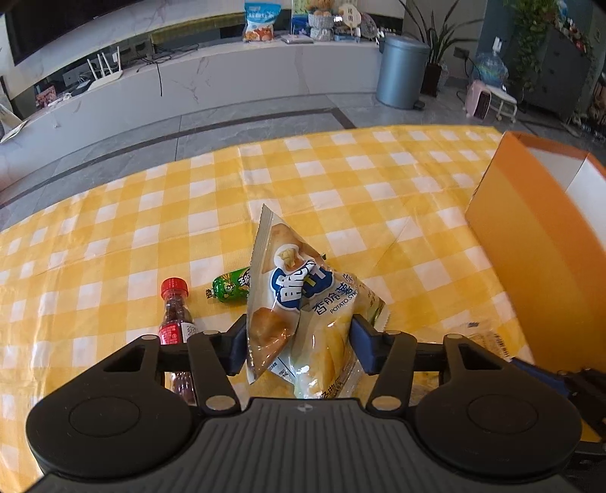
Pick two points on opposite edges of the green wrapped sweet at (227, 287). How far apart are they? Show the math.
Real size ~ 2.4 cm
Edge pixels: (227, 272), (228, 303)
Apparent size = sqrt((228 - 227)**2 + (303 - 272)**2) = 31 px
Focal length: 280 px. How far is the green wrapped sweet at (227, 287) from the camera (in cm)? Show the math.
Distance from the camera = focal length * real size / apparent size = 280 * 2.4 / 31 = 21.7 cm
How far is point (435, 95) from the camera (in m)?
1.528
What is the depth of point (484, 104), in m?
1.268
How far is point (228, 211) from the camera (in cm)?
28.4
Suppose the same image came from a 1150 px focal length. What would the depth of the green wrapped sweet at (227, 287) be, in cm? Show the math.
Distance from the camera = focal length * real size / apparent size = 1150 * 2.4 / 31 = 89.0 cm
